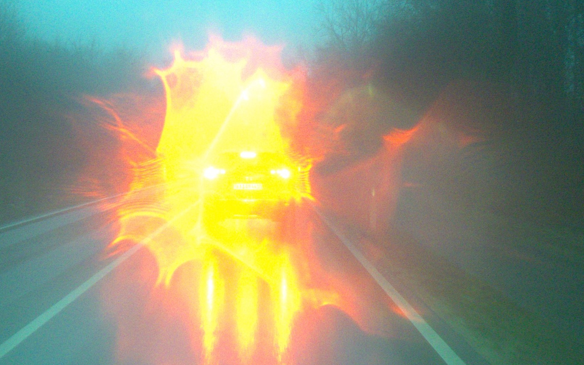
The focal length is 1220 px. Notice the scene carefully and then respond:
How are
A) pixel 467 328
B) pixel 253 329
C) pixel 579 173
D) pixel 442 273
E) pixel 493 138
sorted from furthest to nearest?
pixel 493 138 → pixel 579 173 → pixel 253 329 → pixel 442 273 → pixel 467 328

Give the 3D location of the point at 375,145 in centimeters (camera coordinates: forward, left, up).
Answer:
(2419, -164, 72)

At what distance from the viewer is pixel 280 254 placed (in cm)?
2134

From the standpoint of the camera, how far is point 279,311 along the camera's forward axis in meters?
21.3

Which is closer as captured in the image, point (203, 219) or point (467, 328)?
point (467, 328)

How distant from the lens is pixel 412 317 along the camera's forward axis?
11.3 meters

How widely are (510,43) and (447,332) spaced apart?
34.8 meters

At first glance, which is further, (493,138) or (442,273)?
(493,138)

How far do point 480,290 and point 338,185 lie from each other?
735 centimetres

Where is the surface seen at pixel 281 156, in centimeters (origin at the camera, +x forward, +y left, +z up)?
(2130, 18, 46)

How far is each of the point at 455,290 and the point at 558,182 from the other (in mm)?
25439

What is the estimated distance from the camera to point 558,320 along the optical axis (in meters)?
11.5

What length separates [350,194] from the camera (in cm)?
2419

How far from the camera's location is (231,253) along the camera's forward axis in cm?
2136

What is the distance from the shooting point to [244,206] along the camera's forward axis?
21198 millimetres

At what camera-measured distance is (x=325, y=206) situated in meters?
21.3

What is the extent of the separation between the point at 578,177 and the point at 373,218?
11.1m

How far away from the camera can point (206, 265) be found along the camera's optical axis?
2116cm

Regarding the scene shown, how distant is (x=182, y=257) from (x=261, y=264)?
1370 millimetres

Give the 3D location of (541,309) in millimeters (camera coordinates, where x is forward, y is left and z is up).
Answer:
(12007, -2438, -1238)

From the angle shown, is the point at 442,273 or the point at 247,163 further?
the point at 247,163

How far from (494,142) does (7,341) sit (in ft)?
118

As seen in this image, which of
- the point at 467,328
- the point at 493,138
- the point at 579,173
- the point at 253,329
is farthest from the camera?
the point at 493,138
